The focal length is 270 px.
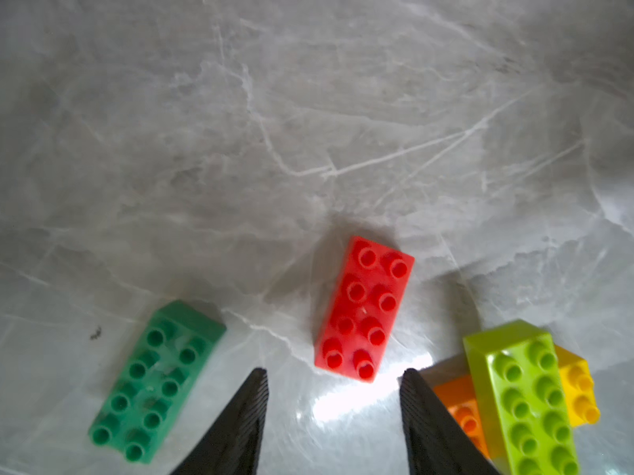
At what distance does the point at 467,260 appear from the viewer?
0.15 meters

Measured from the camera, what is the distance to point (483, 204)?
0.485 feet

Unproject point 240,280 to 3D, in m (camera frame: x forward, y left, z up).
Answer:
(0.148, 0.041, -0.022)

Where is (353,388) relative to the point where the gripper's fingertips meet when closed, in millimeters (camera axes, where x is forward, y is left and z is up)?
(57, -15, -31)

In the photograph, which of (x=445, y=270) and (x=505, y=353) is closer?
(x=505, y=353)

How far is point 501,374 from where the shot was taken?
0.374ft

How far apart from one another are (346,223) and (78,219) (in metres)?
0.14

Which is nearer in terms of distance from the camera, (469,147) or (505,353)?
(505,353)

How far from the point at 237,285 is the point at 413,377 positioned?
0.323ft

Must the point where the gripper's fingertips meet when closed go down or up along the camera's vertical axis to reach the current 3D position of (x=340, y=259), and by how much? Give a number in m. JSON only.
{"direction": "up", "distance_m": 0.038}

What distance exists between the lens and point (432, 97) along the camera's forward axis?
14.5 centimetres

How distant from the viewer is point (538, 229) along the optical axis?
0.15 m

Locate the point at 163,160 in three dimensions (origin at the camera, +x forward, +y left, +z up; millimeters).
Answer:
(145, 80, 38)

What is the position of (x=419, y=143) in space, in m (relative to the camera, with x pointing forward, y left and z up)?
(0.146, -0.058, 0.050)

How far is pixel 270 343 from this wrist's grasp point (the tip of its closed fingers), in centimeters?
6.4

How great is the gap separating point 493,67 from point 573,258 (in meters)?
0.12

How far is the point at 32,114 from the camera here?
5.64 inches

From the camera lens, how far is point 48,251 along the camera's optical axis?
147mm

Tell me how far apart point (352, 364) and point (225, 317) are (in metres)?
0.07

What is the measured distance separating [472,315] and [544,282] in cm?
4.8

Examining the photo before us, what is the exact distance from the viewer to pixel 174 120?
14.4cm

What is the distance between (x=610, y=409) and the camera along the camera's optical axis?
15.5cm

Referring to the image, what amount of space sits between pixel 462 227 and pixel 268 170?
0.372ft

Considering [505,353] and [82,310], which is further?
[82,310]

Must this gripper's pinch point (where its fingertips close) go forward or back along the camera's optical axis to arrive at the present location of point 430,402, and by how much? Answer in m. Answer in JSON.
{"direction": "back", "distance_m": 0.020}
